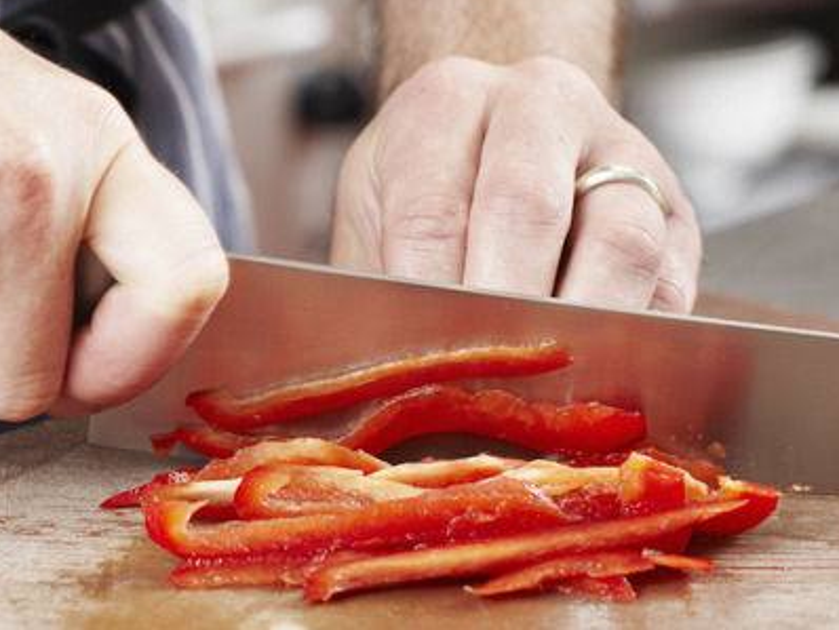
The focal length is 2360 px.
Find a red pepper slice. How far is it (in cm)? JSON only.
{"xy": [458, 418], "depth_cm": 53.7}
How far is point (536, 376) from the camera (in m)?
0.533
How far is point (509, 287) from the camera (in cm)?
53.8
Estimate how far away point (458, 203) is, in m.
0.553
